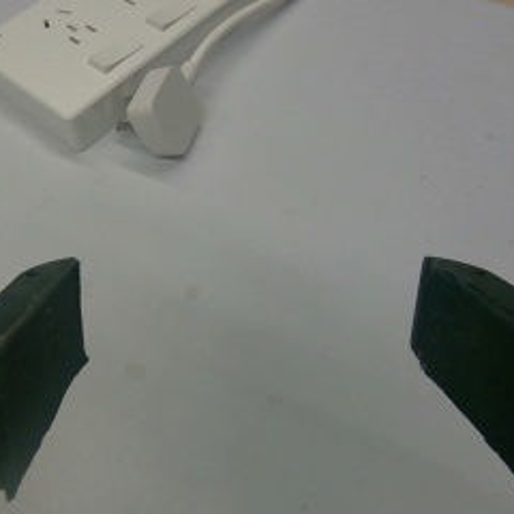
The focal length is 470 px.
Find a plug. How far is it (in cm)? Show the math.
Position in the image: (163, 110)
Edge pixels: (146, 76), (184, 153)
Span in pixels = √((184 - 146)² + (153 - 76)²) = 86 px
Actual span ≈ 4.2 cm
Depth = focal length · actual span / span in pixels = 470 · 4.2 / 86 = 23.0 cm
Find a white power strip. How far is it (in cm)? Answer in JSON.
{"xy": [65, 58], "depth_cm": 24.9}
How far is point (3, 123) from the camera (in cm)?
26.1
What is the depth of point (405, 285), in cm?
21.1
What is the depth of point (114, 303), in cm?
20.8
